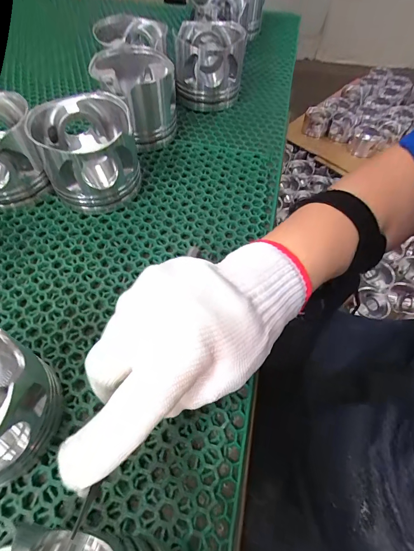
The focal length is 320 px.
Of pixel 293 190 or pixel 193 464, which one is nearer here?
pixel 193 464

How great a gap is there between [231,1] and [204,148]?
25.1cm

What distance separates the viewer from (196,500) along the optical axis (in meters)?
0.20

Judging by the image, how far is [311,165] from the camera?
110.4 centimetres

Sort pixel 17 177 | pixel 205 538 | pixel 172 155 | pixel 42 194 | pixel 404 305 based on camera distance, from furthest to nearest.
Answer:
pixel 404 305 → pixel 172 155 → pixel 42 194 → pixel 17 177 → pixel 205 538

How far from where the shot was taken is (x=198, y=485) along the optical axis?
208mm

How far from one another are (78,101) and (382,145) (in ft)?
3.52

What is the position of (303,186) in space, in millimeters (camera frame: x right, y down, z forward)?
(320, -296, 1067)

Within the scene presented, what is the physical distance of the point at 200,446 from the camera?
0.724 ft

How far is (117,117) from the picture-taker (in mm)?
311

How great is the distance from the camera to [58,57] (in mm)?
476

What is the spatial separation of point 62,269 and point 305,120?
1076 millimetres

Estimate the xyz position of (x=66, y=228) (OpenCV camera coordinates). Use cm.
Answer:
(-13.7, -4.6, 31.4)

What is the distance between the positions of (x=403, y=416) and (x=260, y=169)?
27.6cm

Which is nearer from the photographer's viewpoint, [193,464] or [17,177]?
[193,464]

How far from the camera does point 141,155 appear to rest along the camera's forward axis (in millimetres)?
369

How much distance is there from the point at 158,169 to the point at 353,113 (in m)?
1.08

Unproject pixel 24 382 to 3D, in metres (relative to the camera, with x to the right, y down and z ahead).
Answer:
(-0.105, 0.062, 0.185)

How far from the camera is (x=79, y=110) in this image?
0.30m

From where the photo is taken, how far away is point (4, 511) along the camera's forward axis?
0.20 meters

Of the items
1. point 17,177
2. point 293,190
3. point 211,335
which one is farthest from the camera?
point 293,190

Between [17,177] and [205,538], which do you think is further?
[17,177]

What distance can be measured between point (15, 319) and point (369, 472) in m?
0.32
